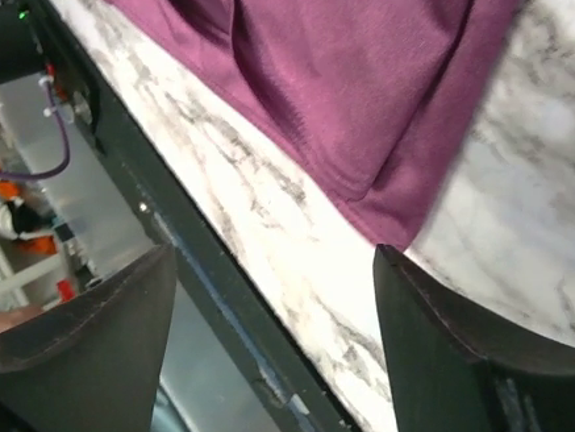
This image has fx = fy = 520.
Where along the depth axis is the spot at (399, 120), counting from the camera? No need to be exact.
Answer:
Roughly 6 in
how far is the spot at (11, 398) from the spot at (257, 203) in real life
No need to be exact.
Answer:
Roughly 9 in
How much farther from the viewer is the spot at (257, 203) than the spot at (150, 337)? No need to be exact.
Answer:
Roughly 6 in
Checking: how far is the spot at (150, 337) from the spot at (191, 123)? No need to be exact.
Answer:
Roughly 8 in
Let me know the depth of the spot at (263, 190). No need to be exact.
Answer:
Roughly 11 in
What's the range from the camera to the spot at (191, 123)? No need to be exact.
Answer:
Roughly 12 in
